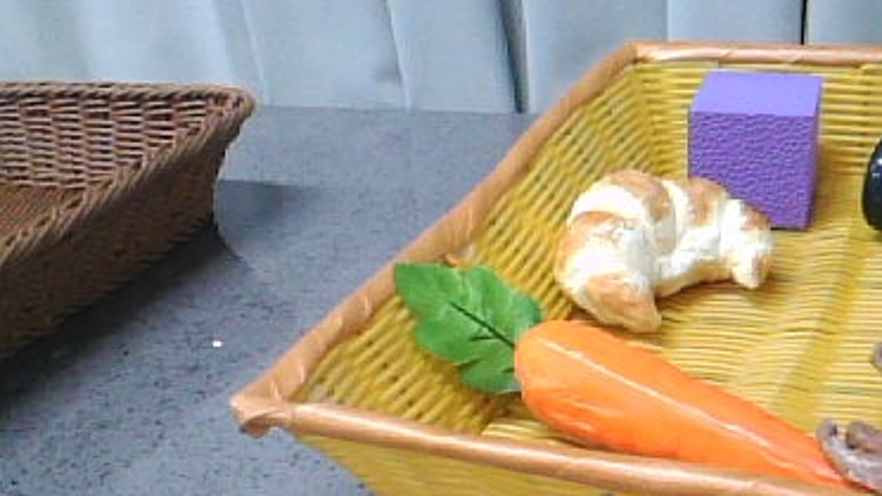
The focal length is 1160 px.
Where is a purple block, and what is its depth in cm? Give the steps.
Location: (752, 124)
Edge pixels: (691, 144), (816, 151)
Size in pixels = sqrt((816 - 691)^2 + (151 - 144)^2) = 125 px
Real size ≈ 5.9 cm
Depth = focal length * real size / size in pixels = 1160 * 5.9 / 125 = 54.8 cm
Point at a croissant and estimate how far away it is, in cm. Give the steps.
Location: (648, 236)
Edge pixels: (560, 242), (767, 266)
Size in pixels = sqrt((767 - 560)^2 + (266 - 242)^2) = 208 px
Real size ≈ 9.4 cm
Depth = focal length * real size / size in pixels = 1160 * 9.4 / 208 = 52.4 cm
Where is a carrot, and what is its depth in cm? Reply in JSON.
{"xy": [591, 385], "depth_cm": 41.0}
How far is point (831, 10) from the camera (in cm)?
72.1
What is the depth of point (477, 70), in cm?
80.8
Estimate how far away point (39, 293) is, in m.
0.527
